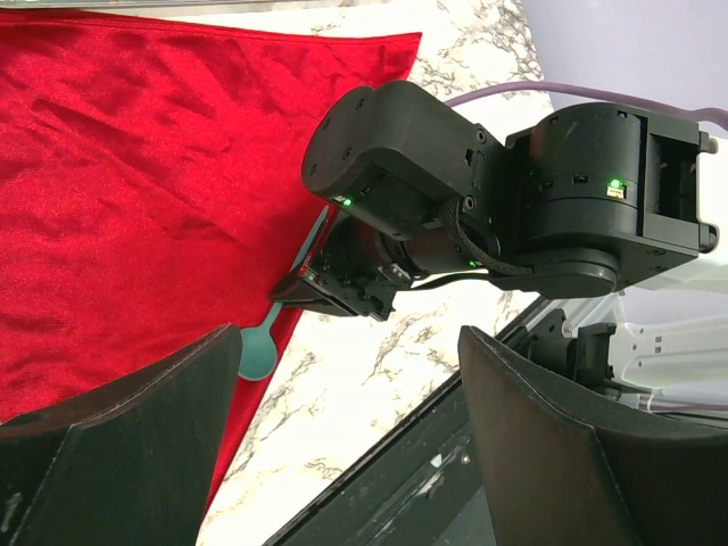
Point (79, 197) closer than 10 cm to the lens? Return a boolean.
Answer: false
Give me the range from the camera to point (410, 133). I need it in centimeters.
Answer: Around 18.5 cm.
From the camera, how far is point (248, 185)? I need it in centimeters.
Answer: That's 38.0 cm.
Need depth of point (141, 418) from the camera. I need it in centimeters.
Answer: 8.4 cm from the camera.
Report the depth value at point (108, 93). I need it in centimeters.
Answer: Approximately 31.9 cm.
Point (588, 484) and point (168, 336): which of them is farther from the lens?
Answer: The more distant is point (168, 336).
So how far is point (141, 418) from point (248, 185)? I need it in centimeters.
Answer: I get 32.0 cm.
